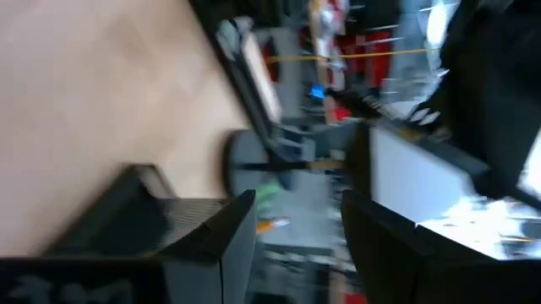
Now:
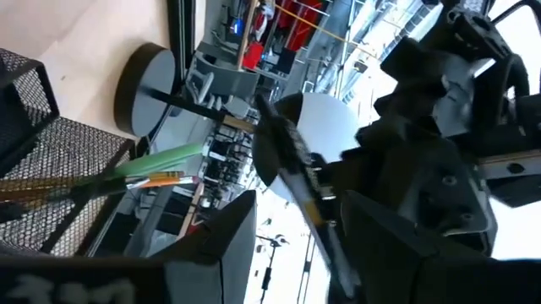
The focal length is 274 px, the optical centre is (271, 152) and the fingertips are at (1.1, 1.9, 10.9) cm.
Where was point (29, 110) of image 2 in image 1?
[159, 201]
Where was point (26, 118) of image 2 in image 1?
[159, 207]
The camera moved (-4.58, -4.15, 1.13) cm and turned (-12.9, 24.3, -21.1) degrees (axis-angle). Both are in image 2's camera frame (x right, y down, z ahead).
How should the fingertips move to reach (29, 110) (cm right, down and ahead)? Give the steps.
Same point in image 1: (159, 201)
Lens distortion: small
With the camera's turn undone = (159, 201) rotated by (12.9, -24.3, 21.1) degrees = (-19, 60)
Parallax in y = 60 - 110 = -50 px
Pixels from centre = 60 - 152 = -92 px
Depth = (focal length × move down - pixels from centre × move ahead) / parallax = (274 × (-4.15) - (-92) × 1.13) / (-50) = (-1137.1 - (-103.96)) / (-50) = -1033.14 / (-50) = 20.7 cm
Right of the camera ≈ -18.6 cm
Down from the camera ≈ -3.3 cm
Offset = (right, down, depth) - fingertips = (-18.6, -3.3, 20.7) - (1.1, 1.9, 10.9) = (-19.7, -5.2, 9.8) cm
Would closing now pinch that exact spot? no
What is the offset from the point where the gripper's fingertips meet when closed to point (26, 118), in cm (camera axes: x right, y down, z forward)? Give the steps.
Same point in image 1: (159, 207)
Lens distortion: small
With the camera's turn undone = (159, 207) rotated by (12.9, -24.3, 21.1) degrees = (-21, 67)
Parallax in y = 67 - 118 = -51 px
Pixels from centre = 67 - 152 = -85 px
Depth = (focal length × move down - pixels from centre × move ahead) / parallax = (274 × (-4.15) - (-85) × 1.13) / (-51) = (-1137.1 - (-96.05)) / (-51) = -1041.05 / (-51) = 20.4 cm
Right of the camera ≈ -18.5 cm
Down from the camera ≈ -2.6 cm
Offset = (right, down, depth) - fingertips = (-18.5, -2.6, 20.4) - (1.1, 1.9, 10.9) = (-19.6, -4.5, 9.5) cm
Would closing now pinch that exact spot? no
